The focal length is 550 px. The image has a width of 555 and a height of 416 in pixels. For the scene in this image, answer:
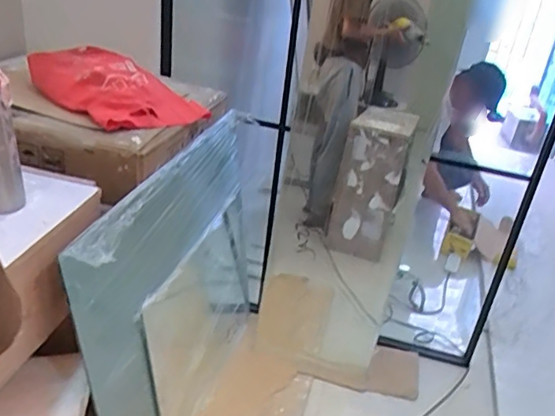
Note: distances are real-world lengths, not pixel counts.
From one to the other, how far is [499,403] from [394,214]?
1019 millimetres

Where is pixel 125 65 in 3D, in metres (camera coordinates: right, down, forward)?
(-0.380, -0.357, 1.385)

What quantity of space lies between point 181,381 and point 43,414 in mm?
629

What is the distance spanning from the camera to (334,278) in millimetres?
2498

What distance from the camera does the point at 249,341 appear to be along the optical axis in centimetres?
189.9

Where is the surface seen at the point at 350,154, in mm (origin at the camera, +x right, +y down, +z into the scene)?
(337, -249, 2524)

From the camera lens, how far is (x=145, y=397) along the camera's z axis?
1301mm

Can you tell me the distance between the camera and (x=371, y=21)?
8.558 feet

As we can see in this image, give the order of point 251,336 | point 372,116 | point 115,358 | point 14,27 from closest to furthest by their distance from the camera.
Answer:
point 115,358 < point 14,27 < point 251,336 < point 372,116

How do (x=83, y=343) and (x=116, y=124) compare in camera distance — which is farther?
(x=116, y=124)

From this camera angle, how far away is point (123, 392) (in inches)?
47.27

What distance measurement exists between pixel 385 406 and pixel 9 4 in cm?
169.9

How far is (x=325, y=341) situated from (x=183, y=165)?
88.6 cm

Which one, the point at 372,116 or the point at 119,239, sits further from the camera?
the point at 372,116

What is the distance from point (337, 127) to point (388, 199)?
440 millimetres

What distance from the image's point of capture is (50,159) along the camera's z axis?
1209 millimetres

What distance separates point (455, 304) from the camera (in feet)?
7.57

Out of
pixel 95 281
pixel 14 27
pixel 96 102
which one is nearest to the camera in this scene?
pixel 95 281

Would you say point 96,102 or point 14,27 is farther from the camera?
point 14,27

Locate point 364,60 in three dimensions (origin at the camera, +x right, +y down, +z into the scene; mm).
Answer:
(438, -743, 2745)

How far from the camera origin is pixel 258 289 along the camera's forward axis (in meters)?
2.13

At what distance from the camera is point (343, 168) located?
2.55 metres

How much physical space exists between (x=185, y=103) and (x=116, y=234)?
469 mm
